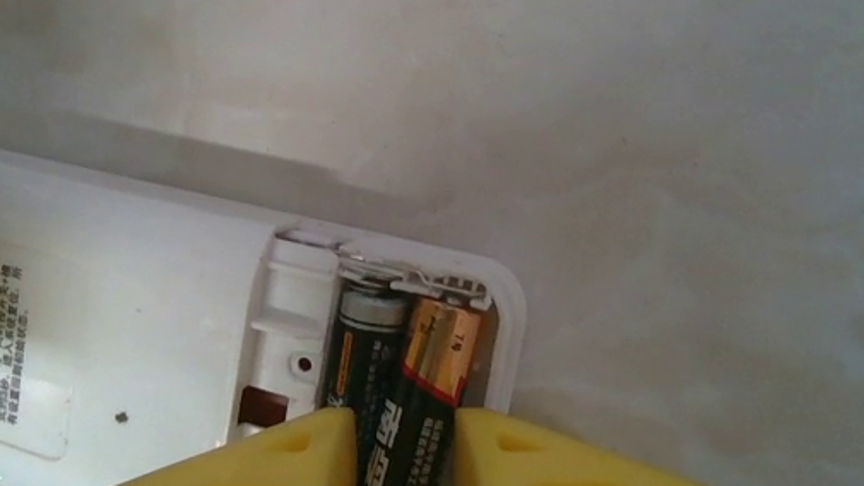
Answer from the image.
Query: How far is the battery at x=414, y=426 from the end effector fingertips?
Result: About 0.4 cm straight-line.
